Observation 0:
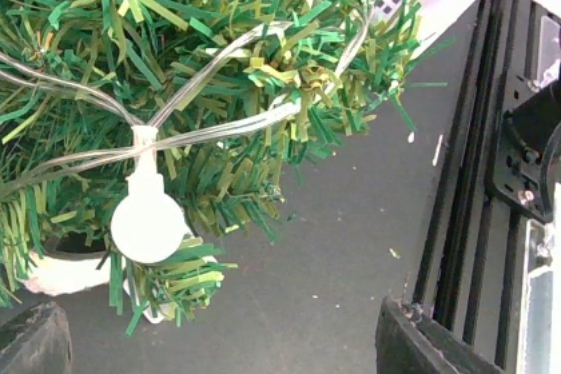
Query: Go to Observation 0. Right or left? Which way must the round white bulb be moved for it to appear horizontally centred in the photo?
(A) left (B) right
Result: B
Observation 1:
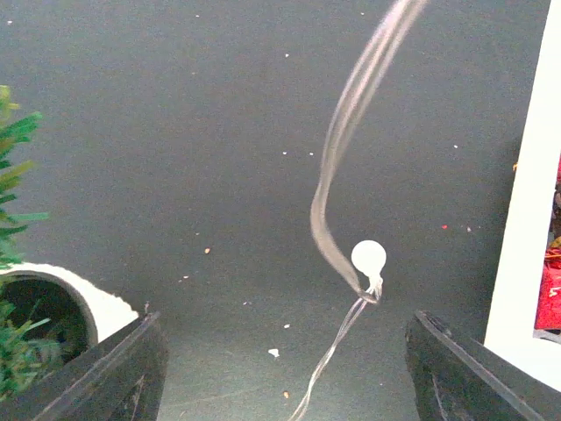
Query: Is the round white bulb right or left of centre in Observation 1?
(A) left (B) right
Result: B
